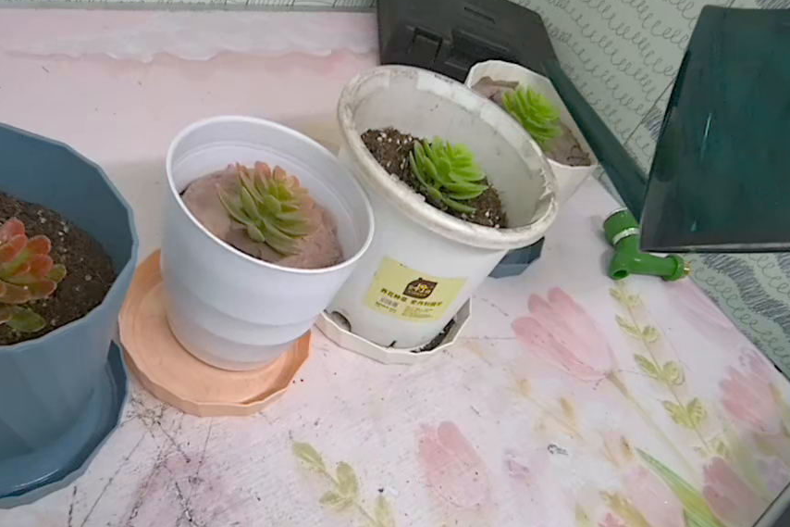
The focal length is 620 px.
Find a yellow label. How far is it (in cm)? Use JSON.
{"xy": [405, 294], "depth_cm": 44.3}
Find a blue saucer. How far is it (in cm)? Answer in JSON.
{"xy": [5, 483], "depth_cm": 33.7}
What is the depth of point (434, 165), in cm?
43.4
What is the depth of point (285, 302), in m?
0.36
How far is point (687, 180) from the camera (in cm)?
41.9
